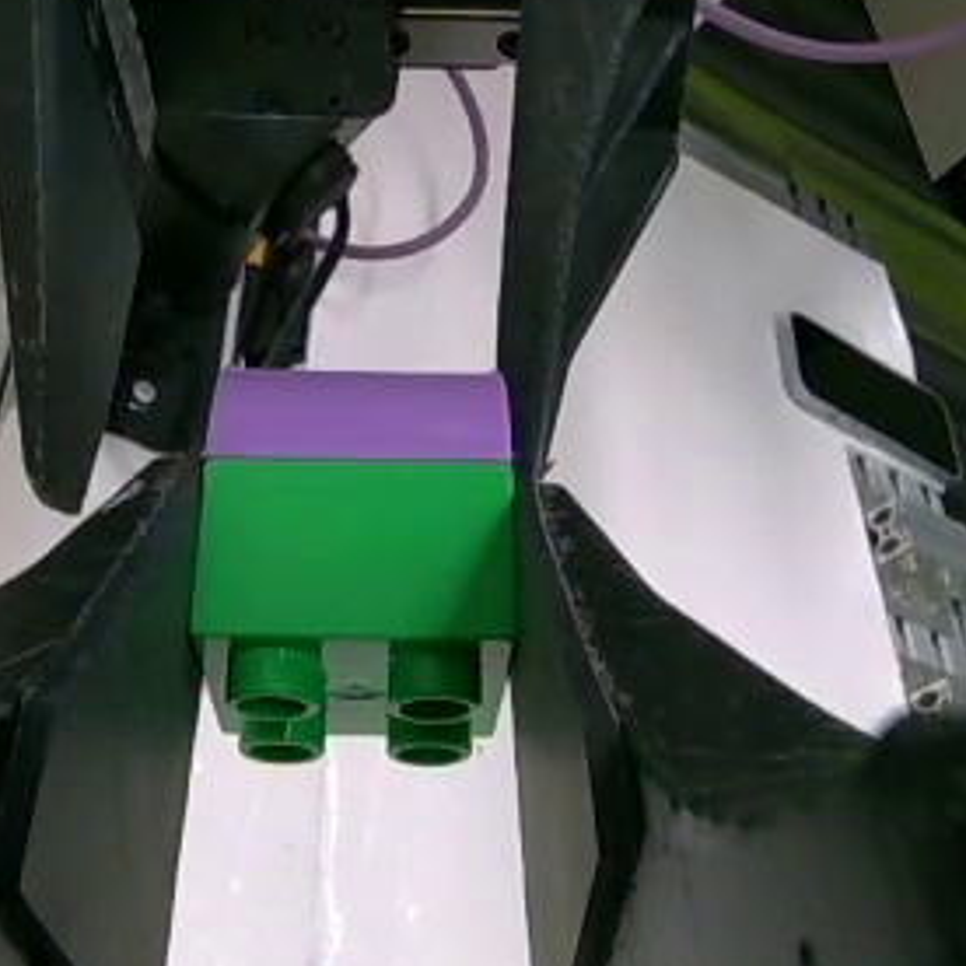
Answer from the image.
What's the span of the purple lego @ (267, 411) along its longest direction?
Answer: 3.0 cm.
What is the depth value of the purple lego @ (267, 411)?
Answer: 14.3 cm.
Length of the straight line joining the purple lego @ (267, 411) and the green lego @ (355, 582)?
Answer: 2.1 cm.
